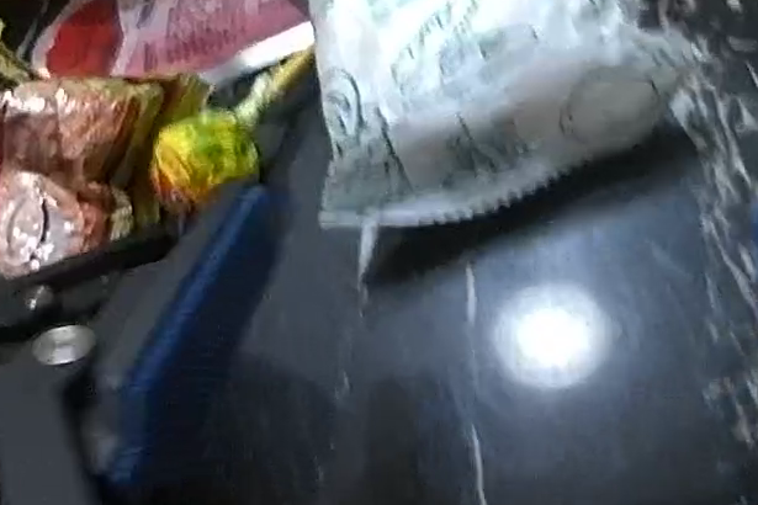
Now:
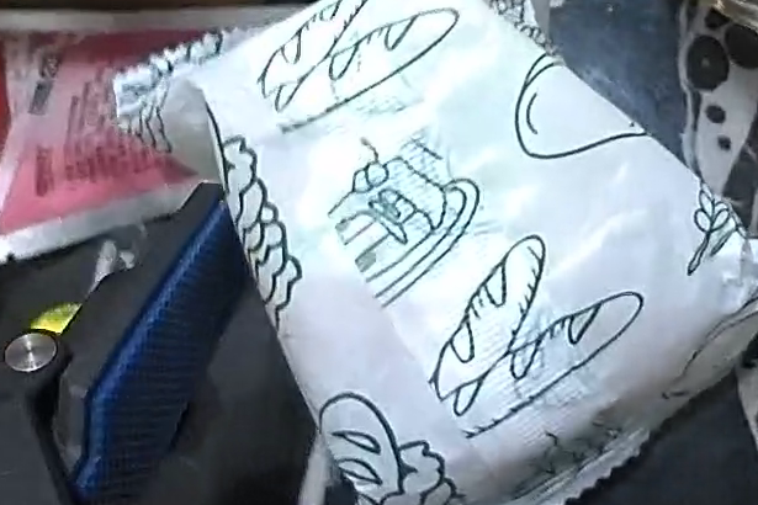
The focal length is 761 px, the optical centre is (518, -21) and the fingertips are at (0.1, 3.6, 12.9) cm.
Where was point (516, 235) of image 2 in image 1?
out of view
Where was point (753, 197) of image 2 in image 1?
out of view
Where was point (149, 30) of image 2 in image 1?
out of view
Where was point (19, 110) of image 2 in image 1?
[128, 28]
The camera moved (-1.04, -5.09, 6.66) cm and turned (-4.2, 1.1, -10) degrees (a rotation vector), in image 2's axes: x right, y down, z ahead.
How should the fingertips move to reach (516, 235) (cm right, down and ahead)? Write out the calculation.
Match in image 1: out of view, so can't triangulate
Estimated depth ≈ 9.9 cm
Right of the camera ≈ 0.0 cm
Down from the camera ≈ 3.5 cm
Offset = (right, down, depth) - fingertips = (0.0, 3.5, 9.9) - (0.1, 3.6, 12.9) = (-0.1, -0.1, -3.0) cm
If I closed now, would that point be between the fingertips? maybe
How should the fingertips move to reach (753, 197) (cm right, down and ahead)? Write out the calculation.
Match in image 1: out of view, so can't triangulate
Estimated depth ≈ 14.2 cm
Right of the camera ≈ 4.7 cm
Down from the camera ≈ 4.3 cm
Offset = (right, down, depth) - fingertips = (4.7, 4.3, 14.2) - (0.1, 3.6, 12.9) = (4.6, 0.7, 1.3) cm
If I closed now, would that point be between the fingertips? maybe
